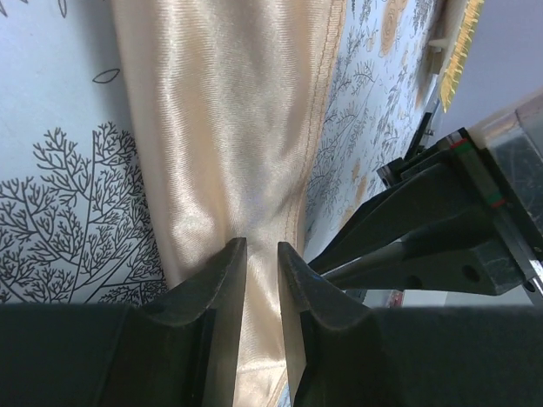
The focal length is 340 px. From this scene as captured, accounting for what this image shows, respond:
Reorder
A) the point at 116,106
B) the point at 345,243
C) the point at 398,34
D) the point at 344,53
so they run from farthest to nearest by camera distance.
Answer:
the point at 398,34 > the point at 344,53 > the point at 345,243 > the point at 116,106

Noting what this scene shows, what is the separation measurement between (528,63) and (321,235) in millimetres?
599

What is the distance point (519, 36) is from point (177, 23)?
2.303 ft

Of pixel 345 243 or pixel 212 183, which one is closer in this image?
pixel 212 183

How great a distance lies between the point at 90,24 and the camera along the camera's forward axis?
0.255 feet

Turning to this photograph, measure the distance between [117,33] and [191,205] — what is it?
52 millimetres

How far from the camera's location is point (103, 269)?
0.323 feet

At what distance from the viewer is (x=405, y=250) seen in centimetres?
17.1

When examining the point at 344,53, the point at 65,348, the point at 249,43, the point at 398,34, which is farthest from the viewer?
the point at 398,34

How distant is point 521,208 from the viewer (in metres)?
0.13

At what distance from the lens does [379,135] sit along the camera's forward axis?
1.098 feet

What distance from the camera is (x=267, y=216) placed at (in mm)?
160

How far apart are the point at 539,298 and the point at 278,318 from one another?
0.12 m

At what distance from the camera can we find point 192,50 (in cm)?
9.5

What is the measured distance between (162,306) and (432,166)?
119 millimetres

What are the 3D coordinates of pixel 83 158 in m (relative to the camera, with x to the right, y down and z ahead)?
(-0.047, -0.011, 0.085)

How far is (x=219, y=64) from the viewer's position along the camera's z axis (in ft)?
0.35

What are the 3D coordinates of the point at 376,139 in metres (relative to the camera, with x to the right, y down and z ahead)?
(0.100, -0.061, 0.329)

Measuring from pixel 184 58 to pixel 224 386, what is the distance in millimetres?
86

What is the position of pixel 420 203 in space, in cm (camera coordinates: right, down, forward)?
(6.4, 0.0, 14.8)

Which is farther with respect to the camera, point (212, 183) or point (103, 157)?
point (212, 183)

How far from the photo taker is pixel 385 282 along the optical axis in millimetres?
179

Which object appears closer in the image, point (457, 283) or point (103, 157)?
point (103, 157)
